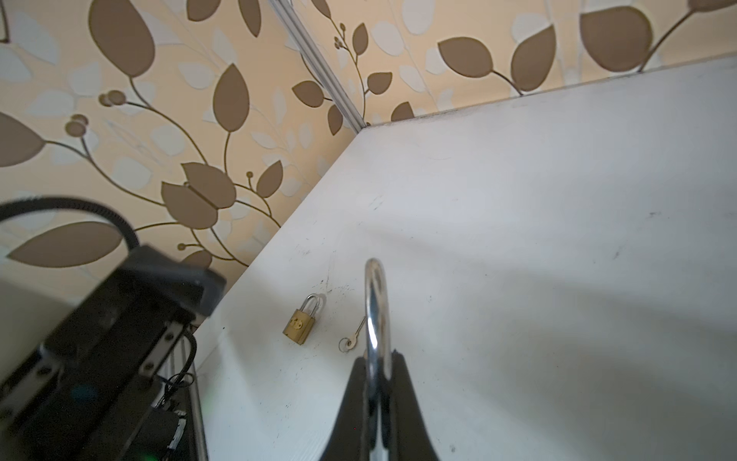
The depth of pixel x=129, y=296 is 17.6 centimetres.
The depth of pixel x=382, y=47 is 60.2 centimetres.
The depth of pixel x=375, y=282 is 8.1 centimetres.
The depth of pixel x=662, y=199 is 24.1 centimetres.
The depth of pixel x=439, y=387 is 24.9 centimetres.
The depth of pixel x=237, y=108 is 66.3 centimetres.
